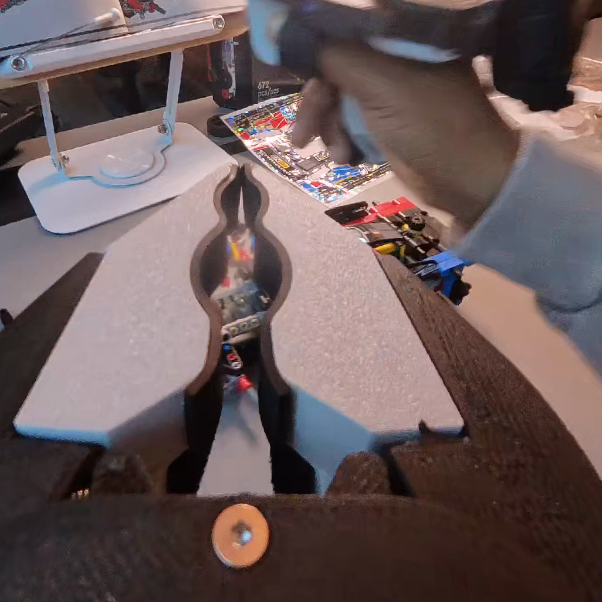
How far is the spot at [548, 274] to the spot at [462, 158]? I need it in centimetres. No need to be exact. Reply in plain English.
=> The distance is about 7 cm.
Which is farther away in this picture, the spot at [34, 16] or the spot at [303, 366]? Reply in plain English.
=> The spot at [34, 16] is the more distant one.
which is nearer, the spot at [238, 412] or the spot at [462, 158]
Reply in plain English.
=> Going with the spot at [462, 158].
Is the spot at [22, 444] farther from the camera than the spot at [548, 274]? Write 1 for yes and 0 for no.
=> 0
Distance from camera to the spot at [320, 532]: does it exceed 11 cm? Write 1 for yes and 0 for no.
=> 0
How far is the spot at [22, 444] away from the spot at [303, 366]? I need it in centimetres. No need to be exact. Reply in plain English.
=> Around 4 cm, point to point.
